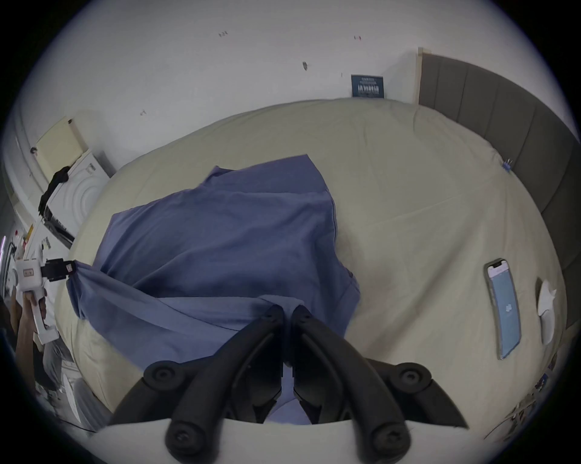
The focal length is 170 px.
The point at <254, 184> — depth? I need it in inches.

10 inches.

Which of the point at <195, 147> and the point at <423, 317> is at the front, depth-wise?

The point at <423, 317>.

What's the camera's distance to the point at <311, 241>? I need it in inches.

7 inches.

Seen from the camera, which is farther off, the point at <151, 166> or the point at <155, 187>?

The point at <151, 166>.

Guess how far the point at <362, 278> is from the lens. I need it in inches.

7 inches.

